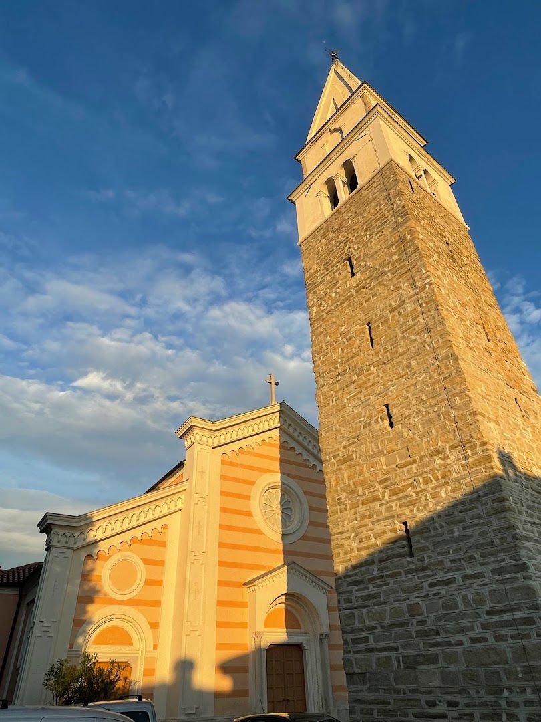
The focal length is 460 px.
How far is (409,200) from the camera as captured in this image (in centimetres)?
1185

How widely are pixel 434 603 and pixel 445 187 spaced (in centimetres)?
1320

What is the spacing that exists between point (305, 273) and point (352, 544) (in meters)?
8.11

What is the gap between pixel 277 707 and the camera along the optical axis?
12109 millimetres

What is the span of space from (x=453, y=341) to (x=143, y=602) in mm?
10124

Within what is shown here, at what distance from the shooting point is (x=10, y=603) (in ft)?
50.3

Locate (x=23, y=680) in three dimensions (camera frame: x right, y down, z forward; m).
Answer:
(-5.18, 6.70, 9.62)

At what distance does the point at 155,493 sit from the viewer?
13289mm

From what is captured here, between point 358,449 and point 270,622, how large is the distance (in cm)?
669

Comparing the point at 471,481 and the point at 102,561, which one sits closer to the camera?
the point at 471,481

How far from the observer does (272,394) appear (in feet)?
62.1

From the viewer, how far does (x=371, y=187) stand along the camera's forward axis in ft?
42.5

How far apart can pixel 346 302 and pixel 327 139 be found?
28.2ft

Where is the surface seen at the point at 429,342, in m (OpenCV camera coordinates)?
(3.21, -0.37, 9.27)

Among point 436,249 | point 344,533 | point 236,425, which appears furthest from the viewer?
point 236,425

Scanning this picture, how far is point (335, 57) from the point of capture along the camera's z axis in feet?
64.3

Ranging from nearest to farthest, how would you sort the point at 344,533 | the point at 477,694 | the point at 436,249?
the point at 477,694 → the point at 344,533 → the point at 436,249

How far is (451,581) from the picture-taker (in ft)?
24.0

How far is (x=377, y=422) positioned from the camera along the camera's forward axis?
32.0 feet

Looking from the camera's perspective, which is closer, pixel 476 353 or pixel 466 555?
pixel 466 555

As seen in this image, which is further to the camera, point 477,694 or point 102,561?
point 102,561

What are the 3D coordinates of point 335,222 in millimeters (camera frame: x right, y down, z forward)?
(1971, -4173, 13852)

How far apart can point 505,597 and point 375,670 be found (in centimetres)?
286
